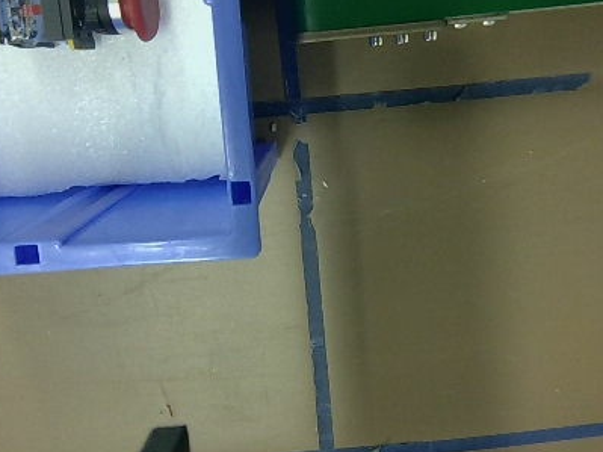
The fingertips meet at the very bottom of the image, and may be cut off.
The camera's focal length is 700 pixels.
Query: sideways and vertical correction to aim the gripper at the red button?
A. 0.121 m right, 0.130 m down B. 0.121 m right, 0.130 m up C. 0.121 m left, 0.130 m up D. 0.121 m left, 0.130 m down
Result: C
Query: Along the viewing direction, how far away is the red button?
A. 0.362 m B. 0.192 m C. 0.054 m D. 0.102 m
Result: A
